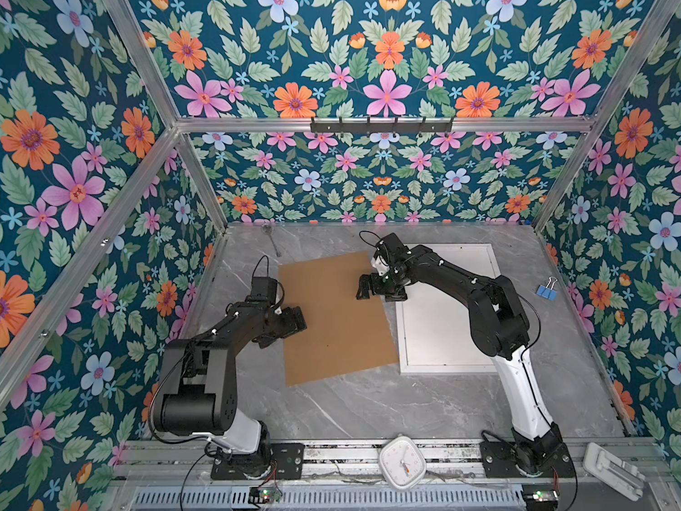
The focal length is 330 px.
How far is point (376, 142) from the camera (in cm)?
101.0
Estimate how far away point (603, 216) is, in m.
0.939
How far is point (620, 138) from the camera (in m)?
0.880
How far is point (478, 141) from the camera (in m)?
1.004
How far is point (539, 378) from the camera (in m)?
0.880
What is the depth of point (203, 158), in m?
1.050
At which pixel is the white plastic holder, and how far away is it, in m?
(604, 464), 0.724 m
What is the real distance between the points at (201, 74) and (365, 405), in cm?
93.7
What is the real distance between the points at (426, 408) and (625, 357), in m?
0.543
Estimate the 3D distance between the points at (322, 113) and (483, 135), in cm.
47.9
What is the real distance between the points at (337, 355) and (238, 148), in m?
0.683
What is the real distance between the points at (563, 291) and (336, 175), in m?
0.841
